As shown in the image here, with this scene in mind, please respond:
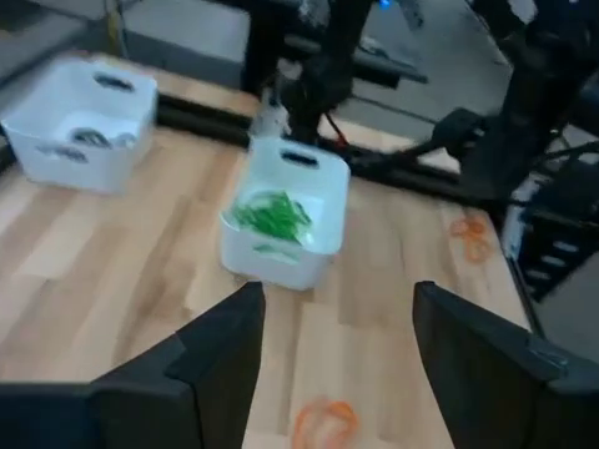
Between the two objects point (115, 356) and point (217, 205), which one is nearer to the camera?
point (115, 356)

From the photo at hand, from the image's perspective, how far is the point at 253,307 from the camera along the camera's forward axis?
90 millimetres

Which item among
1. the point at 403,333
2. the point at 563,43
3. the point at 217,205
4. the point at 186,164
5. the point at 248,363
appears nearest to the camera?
the point at 248,363

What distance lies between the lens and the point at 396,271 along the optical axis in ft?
1.841

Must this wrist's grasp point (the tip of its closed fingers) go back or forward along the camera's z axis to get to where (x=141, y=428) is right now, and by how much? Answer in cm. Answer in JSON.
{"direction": "back", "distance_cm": 6.6}

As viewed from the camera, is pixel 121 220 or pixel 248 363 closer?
pixel 248 363

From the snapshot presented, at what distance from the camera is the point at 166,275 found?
1.529 feet

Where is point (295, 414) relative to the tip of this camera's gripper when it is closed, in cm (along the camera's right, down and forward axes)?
(-1.5, 16.5, 28.0)

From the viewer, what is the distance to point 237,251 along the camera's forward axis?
18.19 inches

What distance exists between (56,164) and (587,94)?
0.560 meters

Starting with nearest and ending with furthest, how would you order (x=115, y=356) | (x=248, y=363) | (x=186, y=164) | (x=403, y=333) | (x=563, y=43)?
(x=248, y=363) < (x=563, y=43) < (x=115, y=356) < (x=403, y=333) < (x=186, y=164)

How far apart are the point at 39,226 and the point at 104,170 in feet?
0.322

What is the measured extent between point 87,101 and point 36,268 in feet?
0.979

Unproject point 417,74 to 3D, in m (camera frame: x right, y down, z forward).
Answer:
(0.284, -0.362, 0.971)

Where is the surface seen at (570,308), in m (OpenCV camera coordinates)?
(1.282, 0.398, 1.877)

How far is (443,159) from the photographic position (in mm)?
788

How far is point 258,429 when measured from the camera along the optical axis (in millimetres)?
371

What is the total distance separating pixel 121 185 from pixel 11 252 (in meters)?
0.152

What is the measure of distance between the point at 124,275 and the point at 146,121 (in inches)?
9.32

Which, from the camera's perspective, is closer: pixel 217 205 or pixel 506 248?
pixel 217 205

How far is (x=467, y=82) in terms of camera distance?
2.917 meters

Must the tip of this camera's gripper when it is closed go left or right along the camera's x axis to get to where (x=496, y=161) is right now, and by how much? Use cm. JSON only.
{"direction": "right", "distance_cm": 18.2}

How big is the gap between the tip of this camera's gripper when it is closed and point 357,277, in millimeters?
435

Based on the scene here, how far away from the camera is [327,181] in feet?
1.939

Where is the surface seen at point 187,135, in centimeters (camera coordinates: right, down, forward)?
(-18.3, -14.6, 66.6)

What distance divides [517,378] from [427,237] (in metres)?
0.591

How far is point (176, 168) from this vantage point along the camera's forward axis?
23.69 inches
